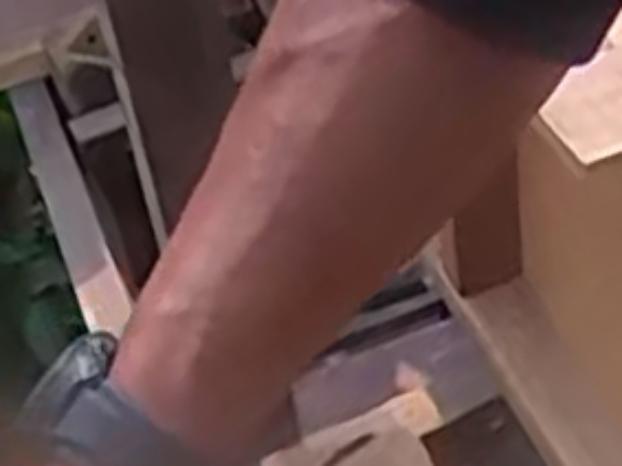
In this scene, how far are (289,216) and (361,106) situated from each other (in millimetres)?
36

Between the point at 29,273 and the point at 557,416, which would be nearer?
the point at 557,416

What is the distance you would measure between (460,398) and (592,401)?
144 millimetres

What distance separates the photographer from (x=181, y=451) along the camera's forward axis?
1.244ft

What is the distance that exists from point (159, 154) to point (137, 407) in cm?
55.7

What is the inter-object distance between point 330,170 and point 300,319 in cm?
4.3

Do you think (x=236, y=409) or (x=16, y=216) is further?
(x=16, y=216)

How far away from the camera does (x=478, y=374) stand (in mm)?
1089

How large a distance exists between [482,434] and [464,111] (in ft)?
2.416

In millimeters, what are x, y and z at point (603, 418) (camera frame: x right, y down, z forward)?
(202, 128, 968)

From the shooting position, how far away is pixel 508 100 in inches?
16.22

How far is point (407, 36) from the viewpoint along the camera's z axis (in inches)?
15.07

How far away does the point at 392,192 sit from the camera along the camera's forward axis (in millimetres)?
400

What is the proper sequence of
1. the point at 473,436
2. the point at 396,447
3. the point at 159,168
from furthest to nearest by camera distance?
1. the point at 473,436
2. the point at 159,168
3. the point at 396,447

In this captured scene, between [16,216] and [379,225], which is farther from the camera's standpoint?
[16,216]

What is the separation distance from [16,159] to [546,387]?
163.2 centimetres

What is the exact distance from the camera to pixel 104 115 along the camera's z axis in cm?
140.5

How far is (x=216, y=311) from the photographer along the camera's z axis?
38.1 centimetres

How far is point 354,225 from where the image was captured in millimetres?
398

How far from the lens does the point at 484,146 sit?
0.415 m

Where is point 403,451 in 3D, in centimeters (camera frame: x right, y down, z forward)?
(3.8, 8.9, 57.7)

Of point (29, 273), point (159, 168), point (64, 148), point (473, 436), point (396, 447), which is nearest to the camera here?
point (396, 447)

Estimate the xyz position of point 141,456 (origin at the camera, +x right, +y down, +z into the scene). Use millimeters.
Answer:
(-45, 59, 376)
